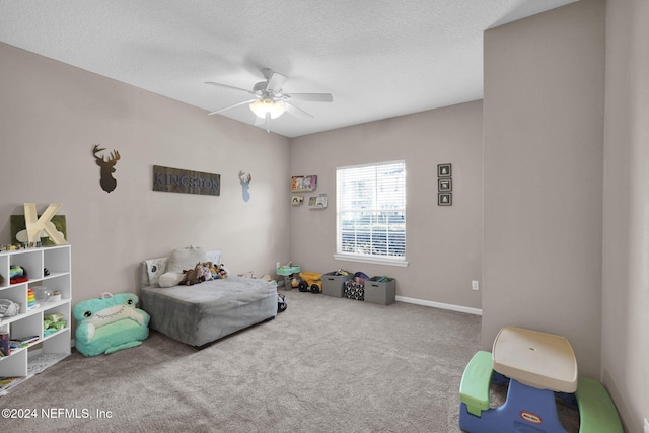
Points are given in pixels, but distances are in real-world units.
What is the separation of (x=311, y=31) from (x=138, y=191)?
255cm

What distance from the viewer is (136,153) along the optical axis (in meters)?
3.32

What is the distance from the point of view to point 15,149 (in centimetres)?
249

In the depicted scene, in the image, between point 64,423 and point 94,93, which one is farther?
point 94,93

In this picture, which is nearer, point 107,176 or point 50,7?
point 50,7

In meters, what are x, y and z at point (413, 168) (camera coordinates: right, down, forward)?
(1.26, -0.68, 4.20)

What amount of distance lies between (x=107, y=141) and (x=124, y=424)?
2638 millimetres

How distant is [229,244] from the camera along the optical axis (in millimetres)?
4371

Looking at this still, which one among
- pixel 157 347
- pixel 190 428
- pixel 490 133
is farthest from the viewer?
pixel 157 347

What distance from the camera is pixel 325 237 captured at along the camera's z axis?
508cm

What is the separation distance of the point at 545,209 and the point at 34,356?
430 centimetres

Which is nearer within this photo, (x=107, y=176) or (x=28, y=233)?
(x=28, y=233)

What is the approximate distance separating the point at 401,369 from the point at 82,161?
139 inches

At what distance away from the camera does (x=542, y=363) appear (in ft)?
5.37

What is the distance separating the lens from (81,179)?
2.89m

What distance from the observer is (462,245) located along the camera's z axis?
12.6 ft

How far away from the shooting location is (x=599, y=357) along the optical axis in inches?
76.9

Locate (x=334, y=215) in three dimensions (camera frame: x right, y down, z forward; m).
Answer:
(0.16, -0.02, 4.98)

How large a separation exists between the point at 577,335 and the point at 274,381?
85.3 inches

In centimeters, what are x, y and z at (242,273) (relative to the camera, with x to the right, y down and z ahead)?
(-126, 88, 455)

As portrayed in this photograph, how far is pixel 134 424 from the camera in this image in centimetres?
178

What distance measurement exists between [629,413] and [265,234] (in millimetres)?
4365

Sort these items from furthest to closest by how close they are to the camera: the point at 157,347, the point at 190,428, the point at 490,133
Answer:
1. the point at 157,347
2. the point at 490,133
3. the point at 190,428
